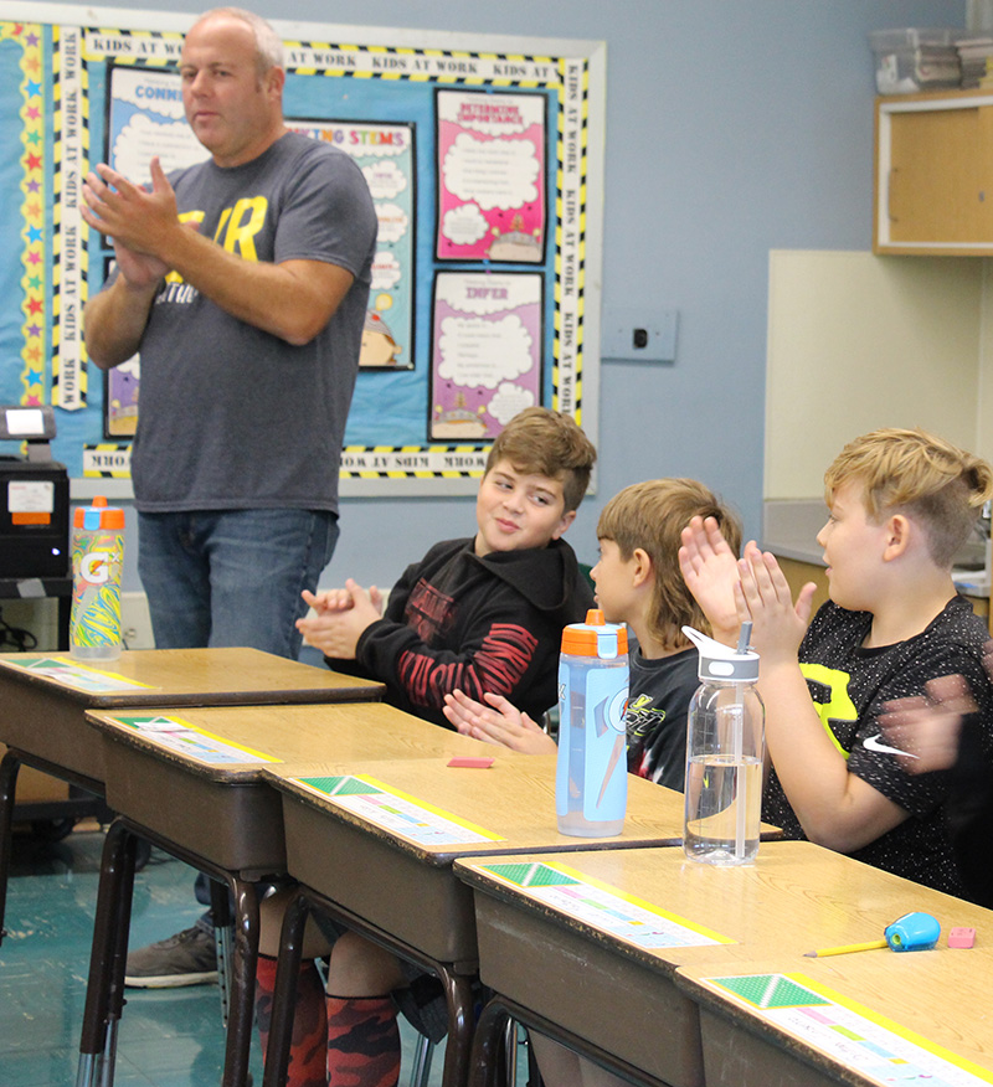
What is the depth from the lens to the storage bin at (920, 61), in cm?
765.0
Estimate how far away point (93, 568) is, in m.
4.22
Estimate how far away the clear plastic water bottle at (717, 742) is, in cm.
243.9
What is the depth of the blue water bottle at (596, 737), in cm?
252.4
